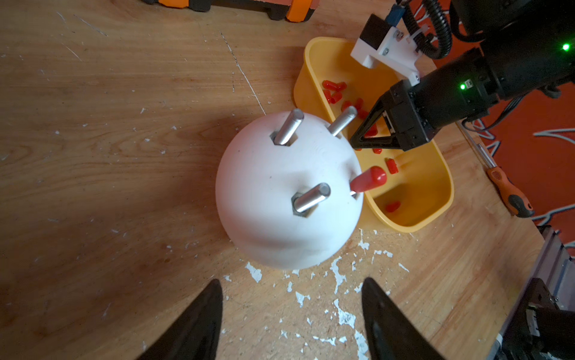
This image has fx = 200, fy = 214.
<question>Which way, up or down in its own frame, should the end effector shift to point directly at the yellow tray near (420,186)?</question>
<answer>down</answer>
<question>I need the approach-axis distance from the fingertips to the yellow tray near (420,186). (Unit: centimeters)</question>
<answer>19.5 cm</answer>
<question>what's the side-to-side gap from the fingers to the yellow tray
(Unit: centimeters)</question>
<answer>19.0 cm to the right</answer>
